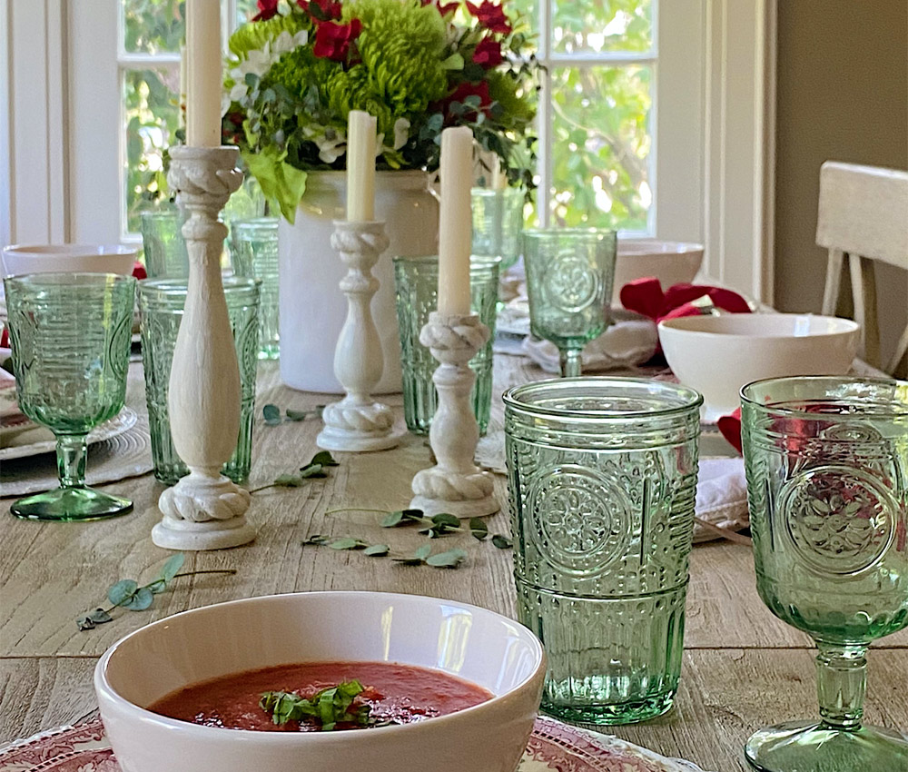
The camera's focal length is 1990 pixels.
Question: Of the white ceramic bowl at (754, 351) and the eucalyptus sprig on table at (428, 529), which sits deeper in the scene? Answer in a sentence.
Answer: Depth comparison of the white ceramic bowl at (754, 351) and the eucalyptus sprig on table at (428, 529): the farther is the white ceramic bowl.

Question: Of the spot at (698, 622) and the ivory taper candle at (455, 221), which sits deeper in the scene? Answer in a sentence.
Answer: Depth comparison of the spot at (698, 622) and the ivory taper candle at (455, 221): the farther is the ivory taper candle at (455, 221).

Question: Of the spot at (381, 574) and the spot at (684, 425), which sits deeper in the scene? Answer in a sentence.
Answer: Depth comparison of the spot at (381, 574) and the spot at (684, 425): the farther is the spot at (381, 574).

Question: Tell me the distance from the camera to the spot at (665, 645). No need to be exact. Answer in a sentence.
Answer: The distance between the lens and the spot at (665, 645) is 923 mm.

